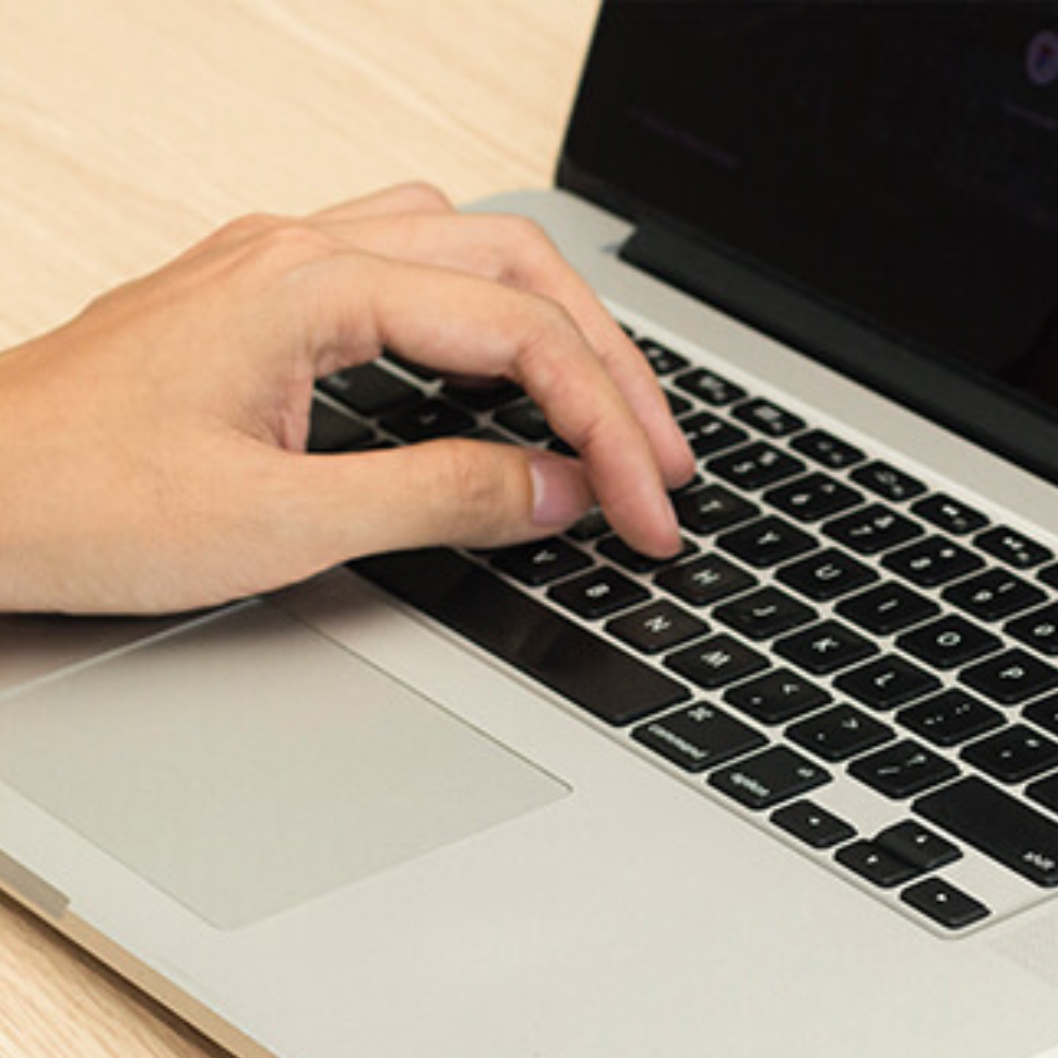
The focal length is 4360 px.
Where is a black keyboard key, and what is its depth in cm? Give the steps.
Location: (525, 633)
Edges: (365, 558), (669, 705)
Apparent size = sqrt((669 - 365)^2 + (705 - 558)^2) = 338 px
True size ≈ 6.7 cm
Distance = focal length * true size / apparent size = 4360 * 6.7 / 338 = 86.4 cm
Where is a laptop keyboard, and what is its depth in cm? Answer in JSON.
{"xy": [863, 653], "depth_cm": 85.2}
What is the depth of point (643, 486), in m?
0.88
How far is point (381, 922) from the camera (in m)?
0.78
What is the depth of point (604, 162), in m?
1.03
